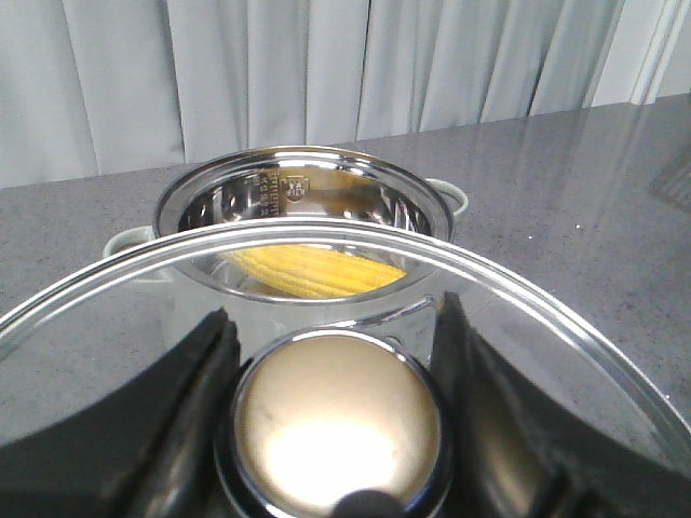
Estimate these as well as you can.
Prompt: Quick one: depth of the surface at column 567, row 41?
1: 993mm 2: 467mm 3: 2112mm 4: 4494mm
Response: 1: 993mm

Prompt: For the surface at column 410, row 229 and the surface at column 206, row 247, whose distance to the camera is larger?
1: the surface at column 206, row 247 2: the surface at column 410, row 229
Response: 2: the surface at column 410, row 229

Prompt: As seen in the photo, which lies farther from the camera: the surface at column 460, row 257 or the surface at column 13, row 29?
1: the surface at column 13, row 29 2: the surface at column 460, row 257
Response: 1: the surface at column 13, row 29

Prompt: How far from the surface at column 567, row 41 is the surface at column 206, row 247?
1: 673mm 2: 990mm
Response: 2: 990mm

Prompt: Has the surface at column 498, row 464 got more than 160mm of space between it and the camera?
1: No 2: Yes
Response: 1: No

